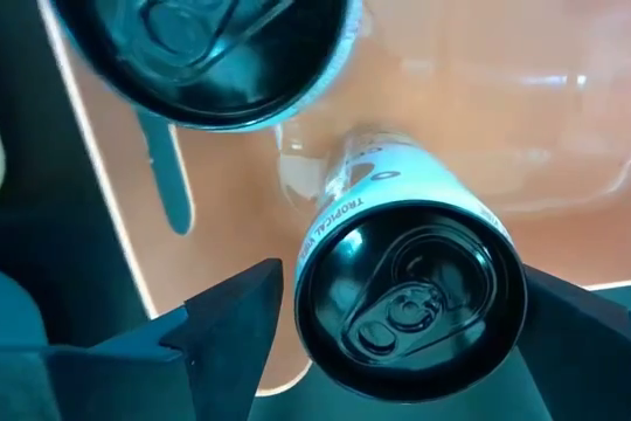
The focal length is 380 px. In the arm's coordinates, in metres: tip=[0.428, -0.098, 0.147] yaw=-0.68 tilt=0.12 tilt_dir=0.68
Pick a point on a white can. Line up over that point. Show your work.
White can: pixel (408, 291)
Where the gripper would land: (394, 280)
Offset right in the image ≈ 0.000 m
Offset up in the image ≈ 0.008 m (measured parallel to the ground, though from here the point appears below the landing spot)
Image right, in the arm's axes = (cos(yaw), sin(yaw)) = (cos(-0.68), sin(-0.68)) = (0.778, -0.629)
Image up, in the arm's axes = (-sin(yaw), cos(yaw)) = (0.629, 0.778)
Move = offset right × image right + offset up × image up = 0.000 × (0.778, -0.629) + 0.008 × (0.629, 0.778) = (0.005, 0.006) m
Target = tip + move = (0.428, -0.098) + (0.005, 0.006) = (0.433, -0.092) m
Length of the move = √(0.005² + 0.006²) = 0.008 m
Lined up before the move (within 0.02 m)? 0.008 < 0.02, so yes
